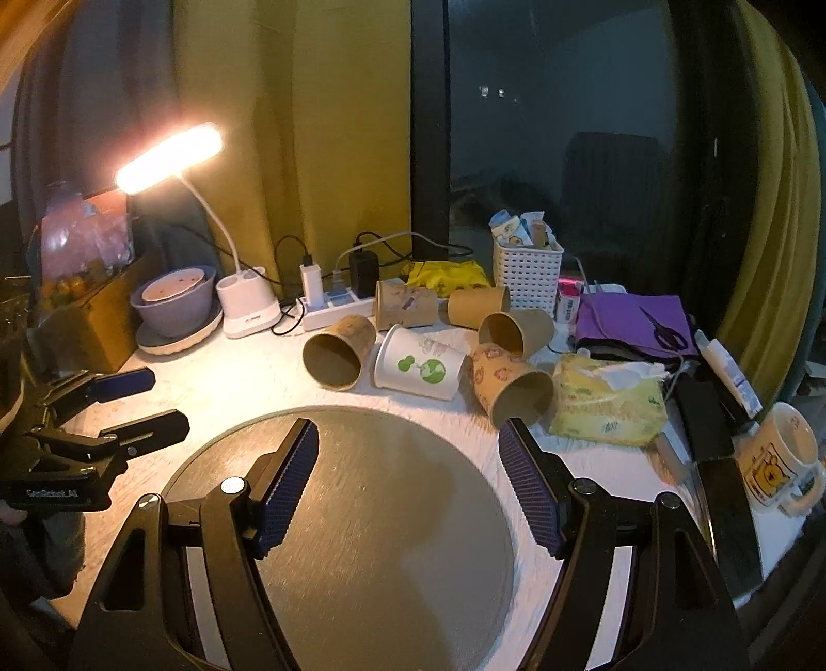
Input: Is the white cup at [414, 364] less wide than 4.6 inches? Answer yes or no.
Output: Yes.
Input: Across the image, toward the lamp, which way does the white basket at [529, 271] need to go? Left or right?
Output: Left.
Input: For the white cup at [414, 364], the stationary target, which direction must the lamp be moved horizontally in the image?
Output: Right.
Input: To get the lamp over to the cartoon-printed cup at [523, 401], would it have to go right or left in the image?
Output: Right.
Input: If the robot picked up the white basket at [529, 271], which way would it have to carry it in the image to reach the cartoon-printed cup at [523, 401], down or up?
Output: Down.
